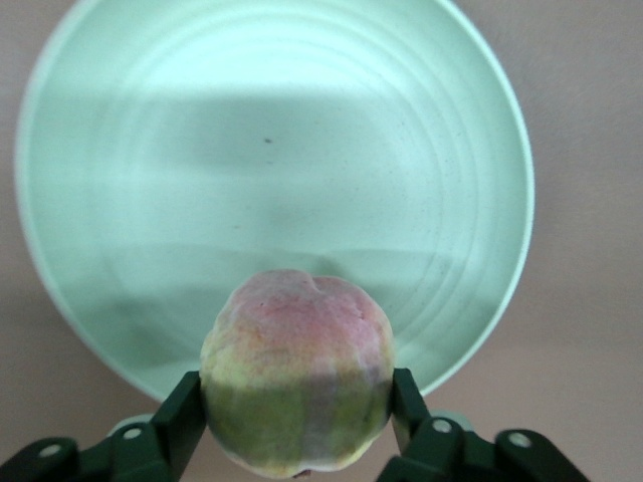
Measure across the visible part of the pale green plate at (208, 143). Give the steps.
True span ≈ 22.9 cm
Edge pixels: (19, 199), (532, 199)
Apparent span = 532 - 19 = 513 px
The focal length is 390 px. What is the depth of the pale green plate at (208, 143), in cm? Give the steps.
Distance = focal length * true span / apparent span = 390 * 22.9 / 513 = 17.4 cm
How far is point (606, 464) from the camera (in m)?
0.231
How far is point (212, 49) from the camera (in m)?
0.165
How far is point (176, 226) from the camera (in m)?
0.192
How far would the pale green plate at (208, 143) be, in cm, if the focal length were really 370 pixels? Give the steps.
Distance = focal length * true span / apparent span = 370 * 22.9 / 513 = 16.5 cm
